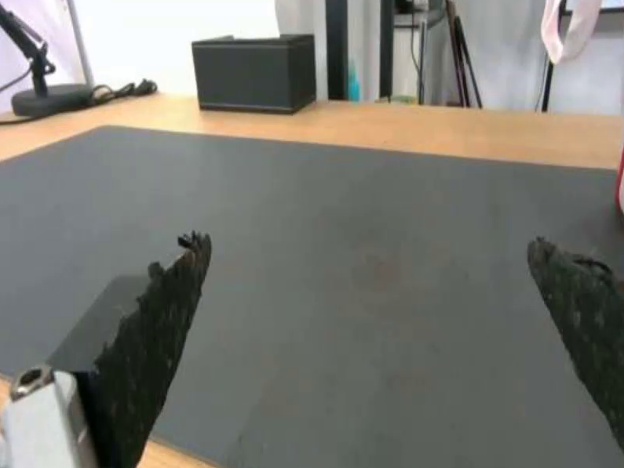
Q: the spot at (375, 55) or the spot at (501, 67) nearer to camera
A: spot at (375, 55)
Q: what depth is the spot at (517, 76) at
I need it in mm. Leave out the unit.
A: 2566
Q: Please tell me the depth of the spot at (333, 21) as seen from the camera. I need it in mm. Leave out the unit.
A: 878
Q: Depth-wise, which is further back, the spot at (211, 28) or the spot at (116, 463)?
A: spot at (211, 28)
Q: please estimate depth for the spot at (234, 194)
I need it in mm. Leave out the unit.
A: 438
